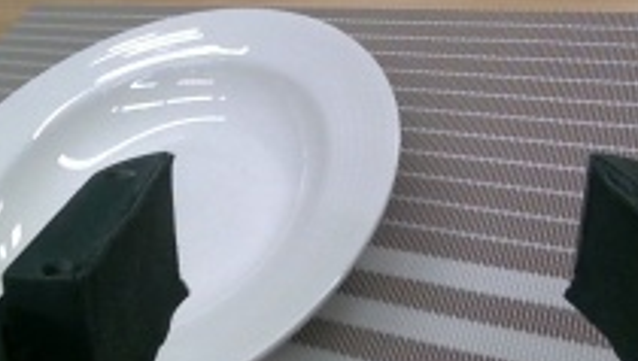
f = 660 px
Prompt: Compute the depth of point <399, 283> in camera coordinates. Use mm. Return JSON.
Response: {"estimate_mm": 241}

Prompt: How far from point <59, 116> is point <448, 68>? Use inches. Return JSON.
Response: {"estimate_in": 7.3}

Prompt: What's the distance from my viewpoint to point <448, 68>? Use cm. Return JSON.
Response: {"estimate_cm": 31.2}

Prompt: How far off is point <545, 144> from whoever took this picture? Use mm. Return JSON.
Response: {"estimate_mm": 266}

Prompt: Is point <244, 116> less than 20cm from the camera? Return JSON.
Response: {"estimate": false}

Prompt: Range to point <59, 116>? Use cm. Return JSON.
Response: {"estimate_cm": 31.3}

